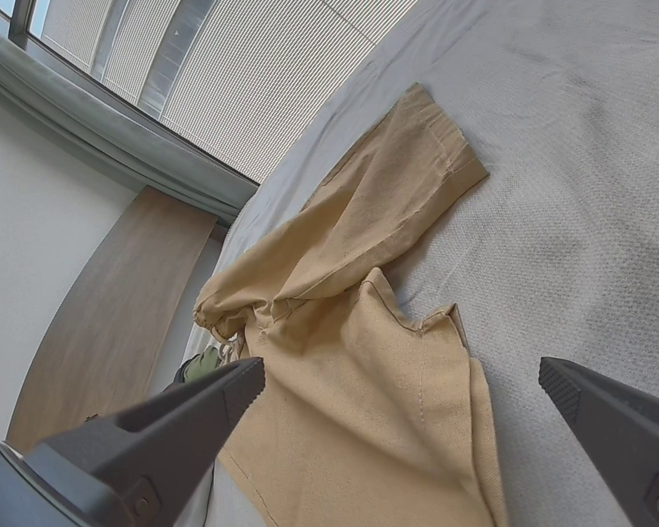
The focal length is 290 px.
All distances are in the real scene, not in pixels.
the point at (644, 180) distance from the point at (641, 210): 0.015 m
distant one of the point at (263, 414), the point at (644, 180): the point at (263, 414)
the point at (609, 224) distance from the point at (383, 298): 0.133 m
the point at (641, 210) camera distance: 0.073 m
depth gap the point at (251, 327) vs the point at (444, 448): 0.263 m
estimated depth of the point at (609, 224): 0.085 m
lens-to-point at (383, 298) distance: 0.185 m
the point at (444, 448) to the point at (251, 327) straight line: 0.298 m
